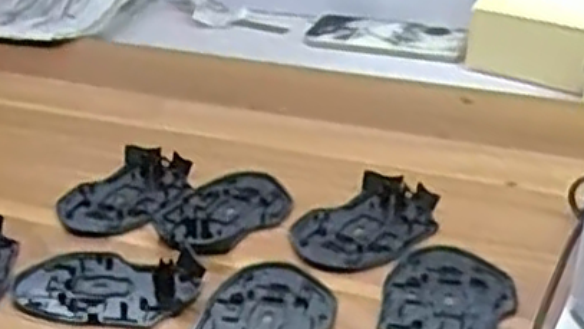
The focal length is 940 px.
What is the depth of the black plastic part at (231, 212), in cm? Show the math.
Edges: (165, 244), (281, 183)
Real size ≈ 9.2 cm
Size in pixels = √((281 - 165)² + (244 - 183)²) = 131 px
Distance = focal length · real size / size in pixels = 940 · 9.2 / 131 = 66.0 cm
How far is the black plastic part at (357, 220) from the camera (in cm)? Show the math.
Edges: (309, 265), (423, 185)
Real size ≈ 9.4 cm
Size in pixels = √((423 - 309)² + (265 - 185)²) = 139 px
Distance = focal length · real size / size in pixels = 940 · 9.4 / 139 = 63.6 cm
